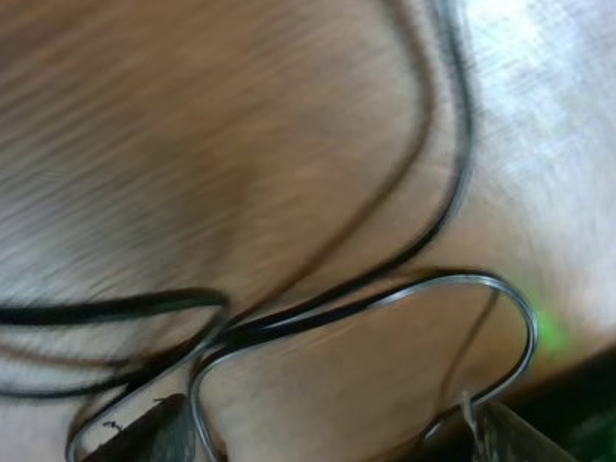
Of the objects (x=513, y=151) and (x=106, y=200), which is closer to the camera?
(x=106, y=200)

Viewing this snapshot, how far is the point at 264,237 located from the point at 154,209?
1.00 inches

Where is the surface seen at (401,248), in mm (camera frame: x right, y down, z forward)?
(25, 5, 128)

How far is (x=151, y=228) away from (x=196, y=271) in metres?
0.016

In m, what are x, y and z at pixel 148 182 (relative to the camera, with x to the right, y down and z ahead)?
(-0.030, -0.009, 0.093)

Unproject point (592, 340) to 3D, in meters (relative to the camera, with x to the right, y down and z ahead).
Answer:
(0.132, 0.051, 0.214)

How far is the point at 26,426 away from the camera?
131 mm

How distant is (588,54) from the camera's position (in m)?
0.103

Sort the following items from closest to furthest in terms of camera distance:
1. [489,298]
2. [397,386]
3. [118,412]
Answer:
[118,412] < [489,298] < [397,386]

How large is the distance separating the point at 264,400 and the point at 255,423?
1.5 cm

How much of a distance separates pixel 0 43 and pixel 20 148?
0.056ft

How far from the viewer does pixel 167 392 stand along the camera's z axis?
140 mm

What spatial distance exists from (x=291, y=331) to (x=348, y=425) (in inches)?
2.98

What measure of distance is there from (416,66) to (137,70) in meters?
0.050

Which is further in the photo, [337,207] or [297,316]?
[297,316]

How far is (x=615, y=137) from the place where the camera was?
124 millimetres

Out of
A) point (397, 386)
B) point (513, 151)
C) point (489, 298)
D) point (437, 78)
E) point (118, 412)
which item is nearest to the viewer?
point (437, 78)

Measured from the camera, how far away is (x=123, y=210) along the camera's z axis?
9.6 centimetres

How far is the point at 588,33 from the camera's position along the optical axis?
9.9 centimetres

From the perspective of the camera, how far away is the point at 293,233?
0.113 m

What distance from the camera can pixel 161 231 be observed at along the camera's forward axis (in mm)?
102

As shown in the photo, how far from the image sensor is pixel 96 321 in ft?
0.371

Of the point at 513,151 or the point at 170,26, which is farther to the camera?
the point at 513,151
